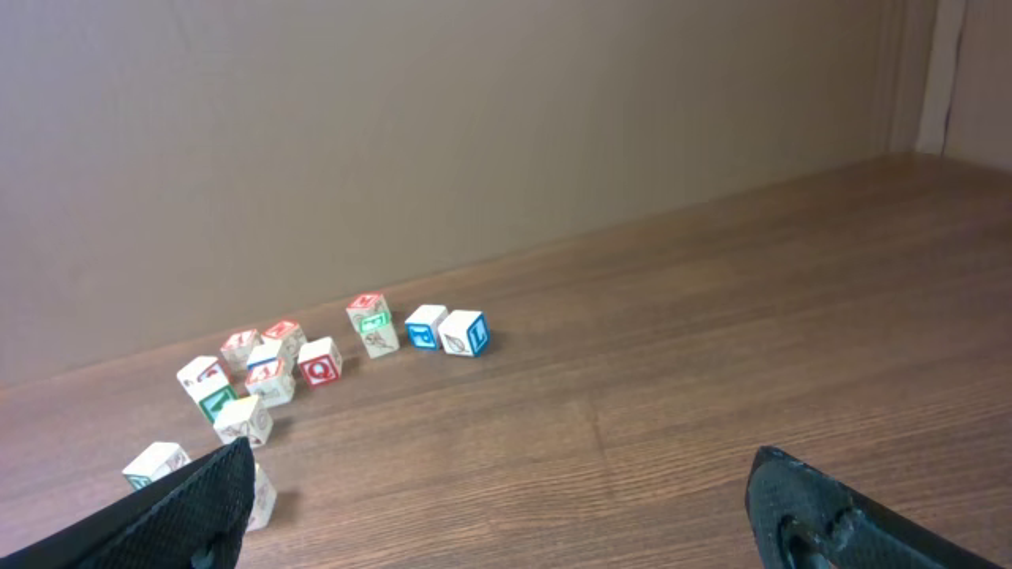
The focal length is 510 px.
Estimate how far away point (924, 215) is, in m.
0.480
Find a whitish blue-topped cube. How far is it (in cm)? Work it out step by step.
Position in the image: (422, 323)
Edges: (426, 305), (426, 348)
Span in pixels = 348 - 305 = 43 px
True span ≈ 4.1 cm
Depth = focal length * true span / span in pixels = 510 * 4.1 / 43 = 48.6 cm
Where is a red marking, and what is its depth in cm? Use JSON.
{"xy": [279, 331], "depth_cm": 52.7}
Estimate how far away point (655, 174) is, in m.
0.605
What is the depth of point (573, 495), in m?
0.302
